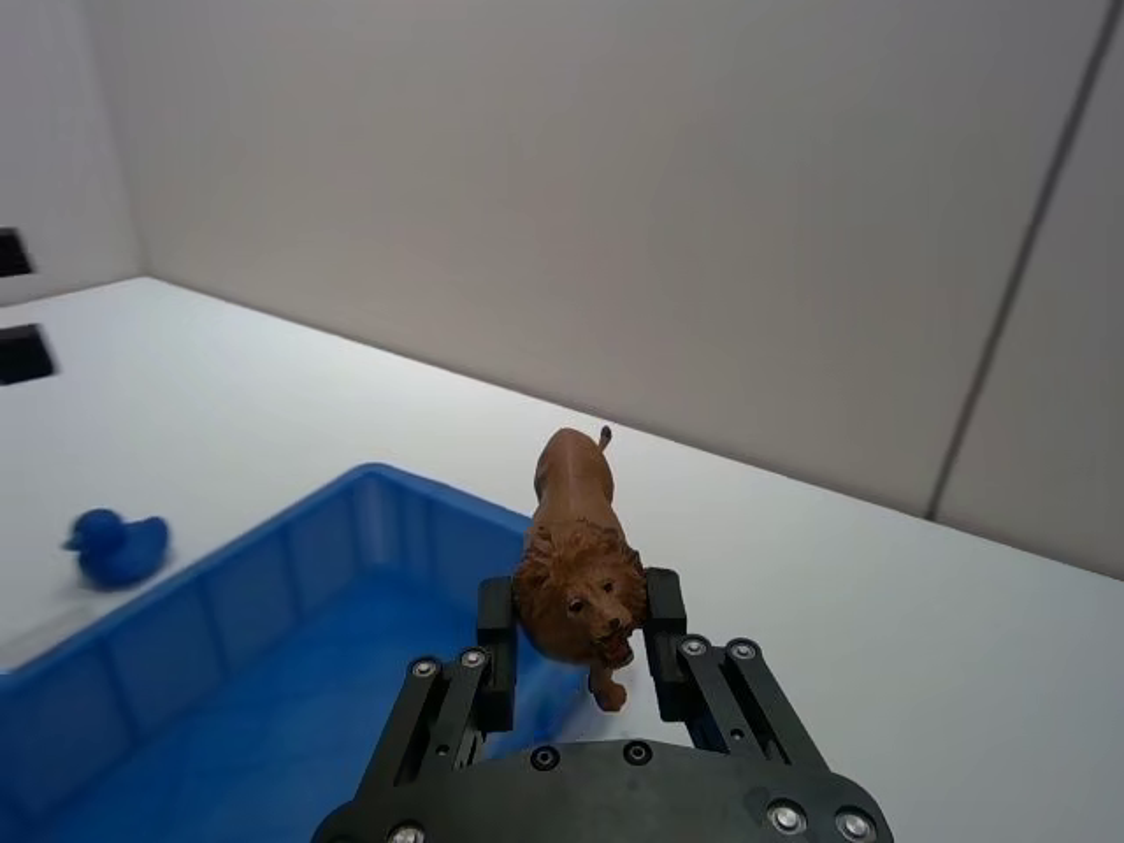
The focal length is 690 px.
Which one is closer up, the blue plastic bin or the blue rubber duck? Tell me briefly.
The blue plastic bin is nearer.

